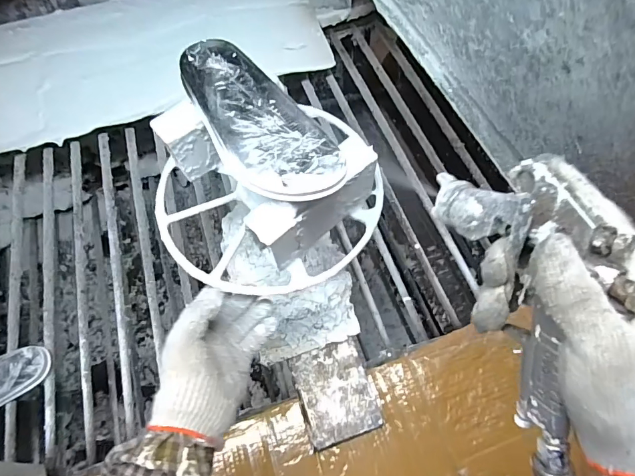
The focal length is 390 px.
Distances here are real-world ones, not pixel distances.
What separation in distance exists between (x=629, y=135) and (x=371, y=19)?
831 millimetres

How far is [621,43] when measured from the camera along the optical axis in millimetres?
415

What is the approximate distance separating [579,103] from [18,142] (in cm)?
112.0

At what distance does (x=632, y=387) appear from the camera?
18.7cm

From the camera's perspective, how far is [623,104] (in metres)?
0.434

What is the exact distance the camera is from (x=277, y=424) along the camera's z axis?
59.7 centimetres

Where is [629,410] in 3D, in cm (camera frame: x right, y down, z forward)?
(15.4, 8.5, 19.2)

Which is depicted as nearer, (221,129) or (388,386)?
(221,129)

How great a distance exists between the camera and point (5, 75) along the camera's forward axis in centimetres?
96.7

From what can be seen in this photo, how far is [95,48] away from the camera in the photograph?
992 mm

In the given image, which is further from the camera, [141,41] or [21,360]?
[141,41]

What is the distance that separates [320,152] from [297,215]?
64mm

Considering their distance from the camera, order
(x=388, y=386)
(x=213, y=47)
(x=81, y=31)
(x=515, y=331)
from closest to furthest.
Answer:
(x=515, y=331) → (x=213, y=47) → (x=388, y=386) → (x=81, y=31)

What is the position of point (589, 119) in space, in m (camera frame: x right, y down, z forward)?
(0.335, -0.146, 0.482)

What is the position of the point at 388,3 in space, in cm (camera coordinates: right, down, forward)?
(15.7, -51.6, 86.1)

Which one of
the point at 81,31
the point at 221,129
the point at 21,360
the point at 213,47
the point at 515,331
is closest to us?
the point at 515,331

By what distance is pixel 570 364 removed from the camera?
0.205 m

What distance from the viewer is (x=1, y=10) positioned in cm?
144.2

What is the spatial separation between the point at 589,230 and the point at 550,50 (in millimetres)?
422

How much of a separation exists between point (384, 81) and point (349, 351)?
71.8 centimetres

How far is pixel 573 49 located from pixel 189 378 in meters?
0.568

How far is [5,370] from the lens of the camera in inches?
26.80

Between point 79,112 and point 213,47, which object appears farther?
point 79,112
